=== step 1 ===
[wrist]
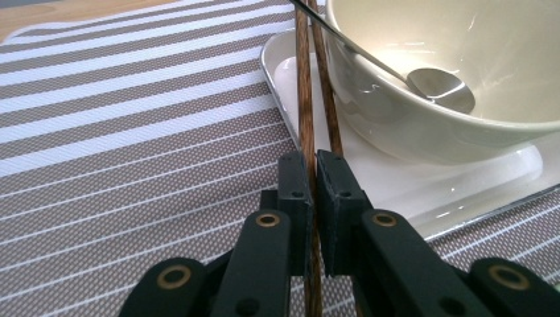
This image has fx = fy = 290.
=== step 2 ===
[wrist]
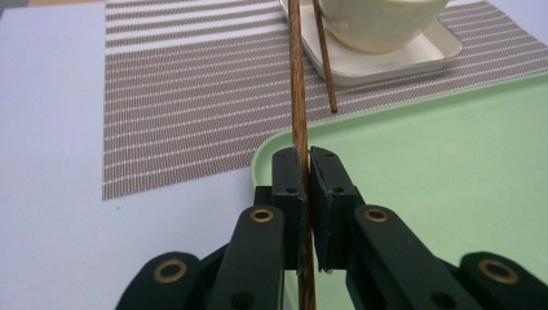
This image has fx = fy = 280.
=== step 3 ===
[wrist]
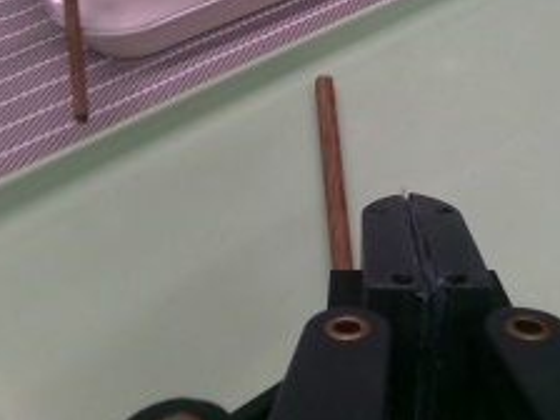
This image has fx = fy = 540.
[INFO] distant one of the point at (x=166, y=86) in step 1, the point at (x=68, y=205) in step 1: the point at (x=166, y=86) in step 1
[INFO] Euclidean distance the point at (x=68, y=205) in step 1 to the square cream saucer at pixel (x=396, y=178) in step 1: 17 centimetres
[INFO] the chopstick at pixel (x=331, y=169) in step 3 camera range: 19 centimetres
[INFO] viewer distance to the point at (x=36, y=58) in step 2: 25 centimetres
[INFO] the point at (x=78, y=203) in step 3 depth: 19 centimetres
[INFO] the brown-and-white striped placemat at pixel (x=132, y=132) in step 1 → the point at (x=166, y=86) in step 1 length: 4 centimetres
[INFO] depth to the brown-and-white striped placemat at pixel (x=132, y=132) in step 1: 17 centimetres
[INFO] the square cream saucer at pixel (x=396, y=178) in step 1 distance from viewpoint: 16 centimetres
